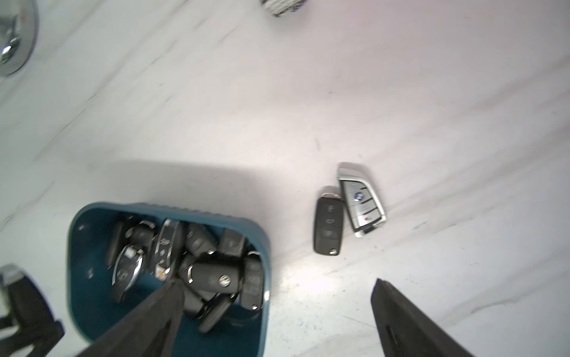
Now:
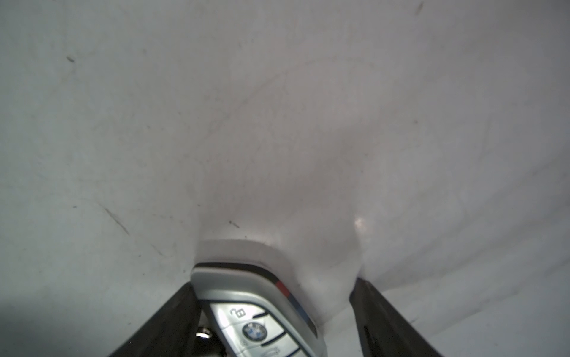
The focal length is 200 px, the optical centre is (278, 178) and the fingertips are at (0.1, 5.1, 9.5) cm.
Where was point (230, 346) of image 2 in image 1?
[346, 202]
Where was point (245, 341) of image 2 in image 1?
[355, 200]
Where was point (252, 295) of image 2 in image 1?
[361, 179]
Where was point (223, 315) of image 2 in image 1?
[348, 187]
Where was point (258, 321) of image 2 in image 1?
[361, 191]
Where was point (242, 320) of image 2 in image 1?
[355, 190]
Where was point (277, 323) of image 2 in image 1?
[369, 193]
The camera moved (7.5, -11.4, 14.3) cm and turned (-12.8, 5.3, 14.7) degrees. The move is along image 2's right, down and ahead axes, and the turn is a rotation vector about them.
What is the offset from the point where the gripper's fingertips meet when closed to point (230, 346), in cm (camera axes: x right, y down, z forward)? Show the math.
In image 1: (346, 202)
Lens distortion: small
With the camera's turn undone = (346, 202) rotated by (12.8, -5.3, -14.7) degrees = (325, 142)
Disparity in y = 142 − 346 = -204 px
Pixels from centre = 142 − 178 = -36 px
Depth = (focal length × move down − pixels from centre × move ahead) ÷ disparity = (200 × (-11.4) − (-36) × 14.3) ÷ (-204) = (-2280 − (-514.8)) ÷ (-204) = -1765.2 ÷ (-204) = 8.7 cm
Right of the camera ≈ -2.1 cm
Down from the camera ≈ 6.9 cm
Offset = (right, down, depth) − fingertips = (-2.1, 6.9, 8.7) − (0.1, 5.1, 9.5) = (-2.2, 1.8, -0.8) cm
Would closing now pinch that exact spot? maybe
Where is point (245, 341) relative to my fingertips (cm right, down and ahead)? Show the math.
In image 1: (355, 200)
Lens distortion: small
With the camera's turn undone = (355, 200) rotated by (12.8, -5.3, -14.7) degrees = (333, 138)
Disparity in y = 138 − 341 = -203 px
Pixels from centre = 138 − 178 = -40 px
Depth = (focal length × move down − pixels from centre × move ahead) ÷ disparity = (200 × (-11.4) − (-40) × 14.3) ÷ (-203) = (-2280 − (-572)) ÷ (-203) = -1708 ÷ (-203) = 8.4 cm
Right of the camera ≈ -1.4 cm
Down from the camera ≈ 6.4 cm
Offset = (right, down, depth) − fingertips = (-1.4, 6.4, 8.4) − (0.1, 5.1, 9.5) = (-1.5, 1.3, -1.1) cm
Would closing now pinch that exact spot? yes
